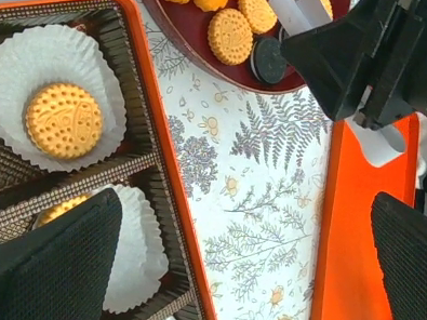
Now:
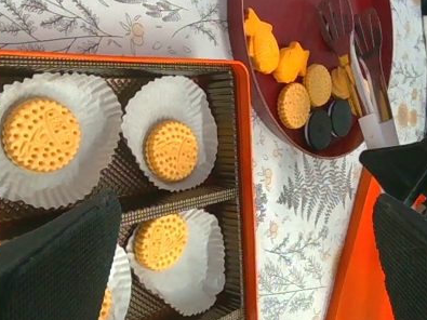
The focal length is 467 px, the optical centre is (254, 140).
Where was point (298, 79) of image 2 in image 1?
[231, 3]
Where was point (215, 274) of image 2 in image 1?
[156, 254]
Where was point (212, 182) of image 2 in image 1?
[127, 149]
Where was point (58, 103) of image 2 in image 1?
out of view
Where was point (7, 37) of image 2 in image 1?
out of view
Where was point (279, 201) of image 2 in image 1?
[233, 152]
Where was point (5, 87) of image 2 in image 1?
out of view
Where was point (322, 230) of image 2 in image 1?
[296, 174]
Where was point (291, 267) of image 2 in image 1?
[262, 223]
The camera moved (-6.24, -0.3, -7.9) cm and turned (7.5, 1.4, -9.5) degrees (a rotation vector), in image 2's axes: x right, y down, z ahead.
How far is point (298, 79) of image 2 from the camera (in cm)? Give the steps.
Match in image 1: (231, 3)
Lens distortion: small
With the camera's turn undone = (231, 3) rotated by (-7.5, -1.4, 9.5) degrees = (238, 64)
Disparity in x = 238 - 298 = -60 px
Pixels from centre = 238 - 254 = -16 px
Depth = (focal length * move right - pixels from centre * move ahead) / disparity = (467 * (-6.24) - (-16) * (-7.9)) / (-60) = (-2914.08 - 126.4) / (-60) = -3040.48 / (-60) = 50.7 cm
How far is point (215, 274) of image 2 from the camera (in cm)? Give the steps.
Match in image 1: (156, 254)
Lens distortion: small
With the camera's turn undone = (156, 254) rotated by (-7.5, -1.4, 9.5) degrees = (116, 302)
Disparity in x = 116 - 215 = -99 px
Pixels from centre = 116 - 254 = -138 px
Depth = (focal length * move right - pixels from centre * move ahead) / disparity = (467 * (-6.24) - (-138) * (-7.9)) / (-99) = (-2914.08 - 1090.2) / (-99) = -4004.28 / (-99) = 40.4 cm
